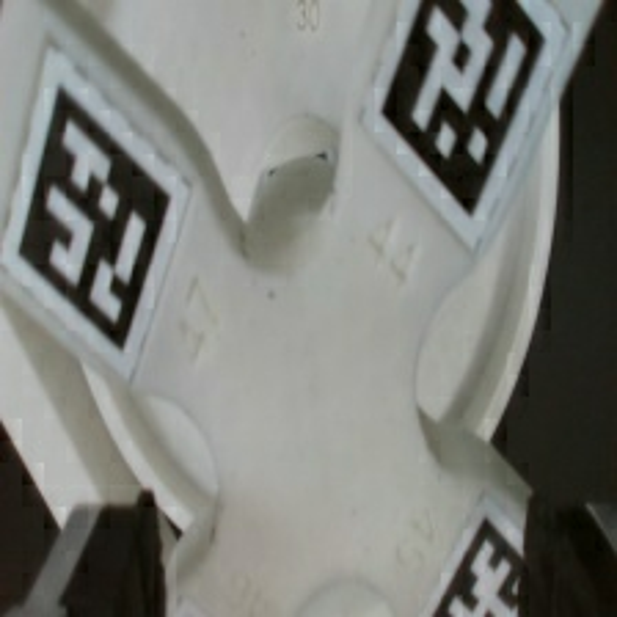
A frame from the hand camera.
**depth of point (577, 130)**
18.9 cm

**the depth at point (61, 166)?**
7.3 cm

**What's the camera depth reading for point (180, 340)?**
8.1 cm

